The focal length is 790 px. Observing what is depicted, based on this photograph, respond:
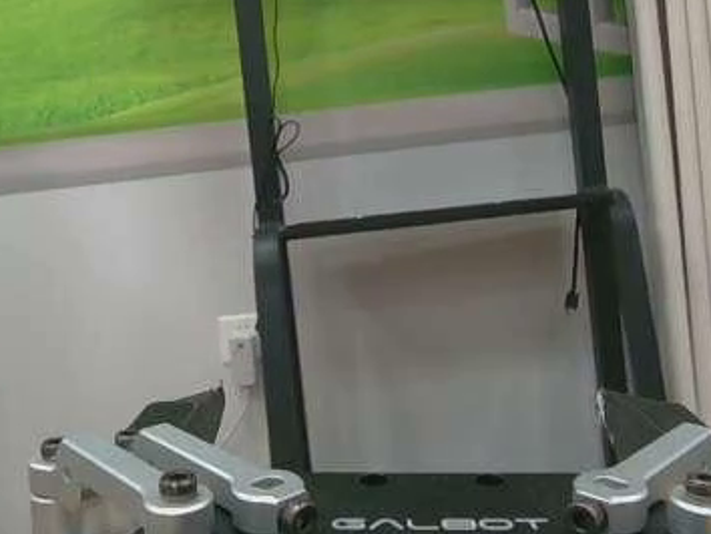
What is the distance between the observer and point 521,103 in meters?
1.352

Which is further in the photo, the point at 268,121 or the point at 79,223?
the point at 79,223

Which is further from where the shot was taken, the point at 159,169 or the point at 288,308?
the point at 159,169

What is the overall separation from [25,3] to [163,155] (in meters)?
0.362

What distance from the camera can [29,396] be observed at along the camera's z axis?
4.692 ft

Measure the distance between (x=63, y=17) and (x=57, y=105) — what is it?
15.5 cm

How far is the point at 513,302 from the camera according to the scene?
138.6 centimetres

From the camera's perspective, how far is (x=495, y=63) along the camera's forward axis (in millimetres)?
1346

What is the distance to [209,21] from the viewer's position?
1.356 metres

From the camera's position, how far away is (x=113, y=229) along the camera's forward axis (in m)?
1.396

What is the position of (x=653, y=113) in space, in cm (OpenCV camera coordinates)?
(46.9, -24.2, 120.9)

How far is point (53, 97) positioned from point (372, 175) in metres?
0.579

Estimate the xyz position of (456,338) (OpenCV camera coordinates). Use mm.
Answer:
(180, 125, 1395)

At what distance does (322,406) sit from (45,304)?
0.526 meters

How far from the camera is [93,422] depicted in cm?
143.0

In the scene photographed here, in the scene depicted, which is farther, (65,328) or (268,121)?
(65,328)

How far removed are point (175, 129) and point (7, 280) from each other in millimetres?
405

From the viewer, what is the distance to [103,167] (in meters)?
1.386

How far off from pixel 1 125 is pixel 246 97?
47.8 centimetres

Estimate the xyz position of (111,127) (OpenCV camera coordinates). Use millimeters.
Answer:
(-429, -247, 1379)

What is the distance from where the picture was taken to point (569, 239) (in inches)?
54.05
